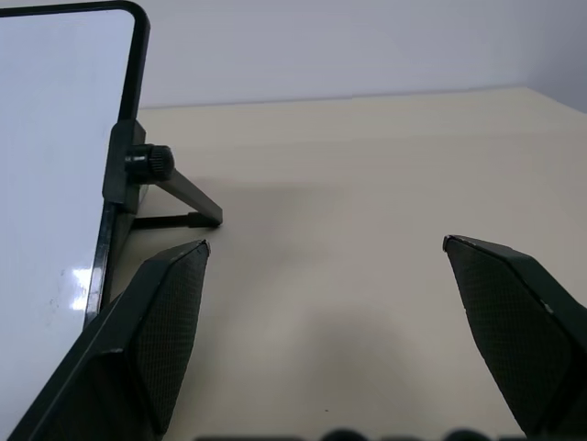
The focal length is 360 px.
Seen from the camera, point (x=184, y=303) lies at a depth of 0.082 metres.
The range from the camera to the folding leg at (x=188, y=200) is 0.191 metres.
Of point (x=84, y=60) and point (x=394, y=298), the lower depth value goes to point (x=84, y=60).
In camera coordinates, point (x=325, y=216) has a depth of 0.256 metres.
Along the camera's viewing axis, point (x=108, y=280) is 0.127 metres out.
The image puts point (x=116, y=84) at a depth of 0.155 metres.
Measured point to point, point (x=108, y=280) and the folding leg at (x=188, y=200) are 0.072 metres apart.
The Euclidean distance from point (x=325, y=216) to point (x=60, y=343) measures 0.176 metres.
